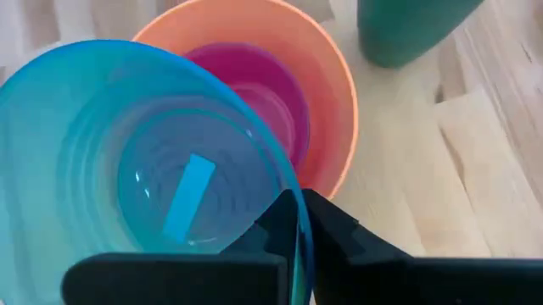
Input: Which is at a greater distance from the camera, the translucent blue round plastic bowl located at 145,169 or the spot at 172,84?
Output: the translucent blue round plastic bowl located at 145,169
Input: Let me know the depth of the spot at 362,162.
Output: 22.5 cm
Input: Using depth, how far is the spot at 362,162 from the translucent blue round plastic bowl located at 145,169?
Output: 16.2 cm
